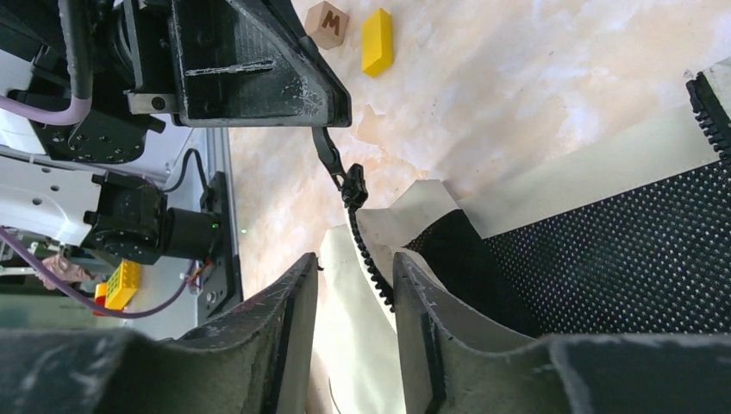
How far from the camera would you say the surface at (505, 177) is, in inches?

8.0in

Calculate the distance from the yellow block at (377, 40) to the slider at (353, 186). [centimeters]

18.4cm

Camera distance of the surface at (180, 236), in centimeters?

44.9cm

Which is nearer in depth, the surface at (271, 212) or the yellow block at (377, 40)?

the yellow block at (377, 40)

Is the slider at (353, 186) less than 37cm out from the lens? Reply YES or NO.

YES

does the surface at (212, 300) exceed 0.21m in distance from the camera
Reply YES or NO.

YES

